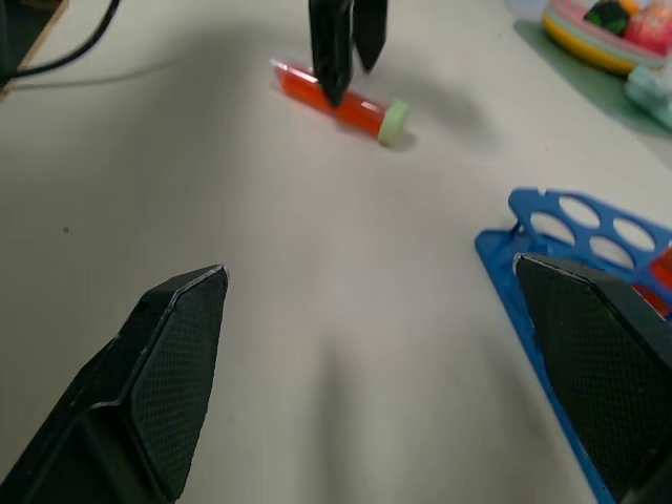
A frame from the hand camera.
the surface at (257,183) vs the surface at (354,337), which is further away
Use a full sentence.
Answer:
Depth comparison of the surface at (257,183) and the surface at (354,337): the farther is the surface at (257,183).
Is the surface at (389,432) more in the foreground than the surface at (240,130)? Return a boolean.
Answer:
True
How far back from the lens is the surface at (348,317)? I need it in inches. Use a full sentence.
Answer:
The distance from the camera to the surface at (348,317) comes out to 8.1 in.
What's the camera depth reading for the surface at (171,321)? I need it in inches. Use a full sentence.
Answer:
From the lens, the surface at (171,321) is about 2.7 in away.
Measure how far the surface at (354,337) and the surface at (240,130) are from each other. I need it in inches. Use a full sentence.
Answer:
distance from the surface at (354,337) to the surface at (240,130) is roughly 6.6 in
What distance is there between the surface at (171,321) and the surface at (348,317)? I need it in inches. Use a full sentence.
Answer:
The straight-line distance between the surface at (171,321) and the surface at (348,317) is 5.7 in.
